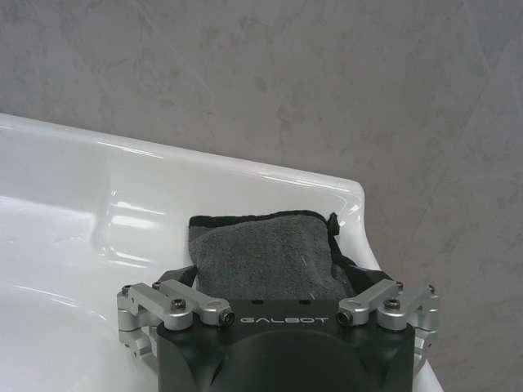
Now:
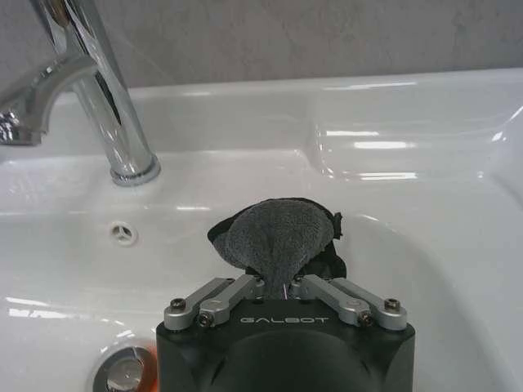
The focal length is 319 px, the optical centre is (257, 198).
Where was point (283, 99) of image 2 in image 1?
[81, 151]
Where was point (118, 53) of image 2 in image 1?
out of view
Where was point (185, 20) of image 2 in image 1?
out of view
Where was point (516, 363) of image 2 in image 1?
out of view
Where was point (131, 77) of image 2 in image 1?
out of view
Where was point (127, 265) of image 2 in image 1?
out of view
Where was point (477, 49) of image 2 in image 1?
[303, 149]
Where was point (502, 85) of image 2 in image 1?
[322, 192]
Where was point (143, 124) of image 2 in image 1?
out of view
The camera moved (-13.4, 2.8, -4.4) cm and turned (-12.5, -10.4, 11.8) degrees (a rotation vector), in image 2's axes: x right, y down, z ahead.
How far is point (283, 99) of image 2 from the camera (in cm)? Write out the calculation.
In image 1: (81, 151)
Lens distortion: small
Corrected for the turn = (81, 151) rotated by (12.5, 10.4, -11.8) degrees = (132, 115)
Shift in x = 132 - 283 = -151 px
Pixels from centre = 132 - 257 = -125 px
Depth = (focal length × move right - pixels from centre × move ahead) / shift = (319 × (-13.4) - (-125) × (-4.4)) / (-151) = (-4274.6 - 550) / (-151) = -4824.6 / (-151) = 32.0 cm
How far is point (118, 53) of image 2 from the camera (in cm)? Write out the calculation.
In image 1: out of view, so can't triangulate
Depth by eye ≈ 31.4 cm
